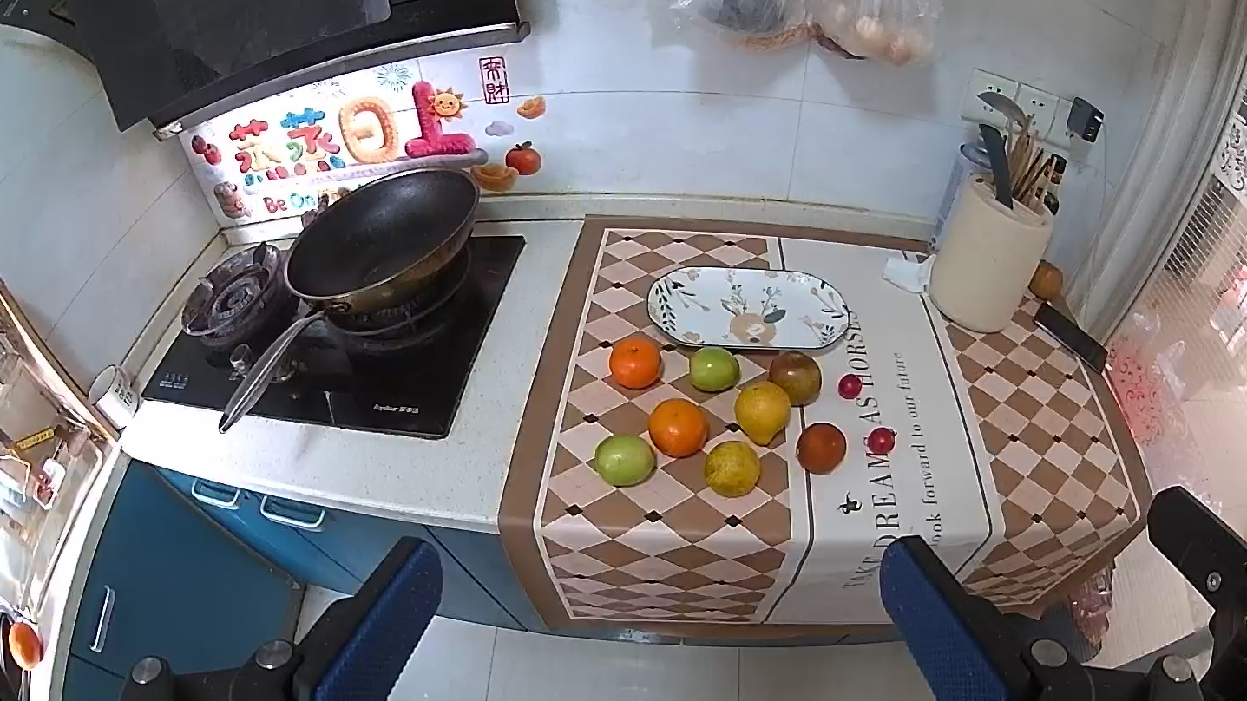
which nearer the black wok at pixel (378, 242) or the cream utensil holder at pixel (991, 246): cream utensil holder
the oval floral plate at pixel (740, 309) measured length (centimetres): 27.9
deeper object, the gas stove at pixel (388, 376) vs the green fruit at pixel (624, 461): gas stove
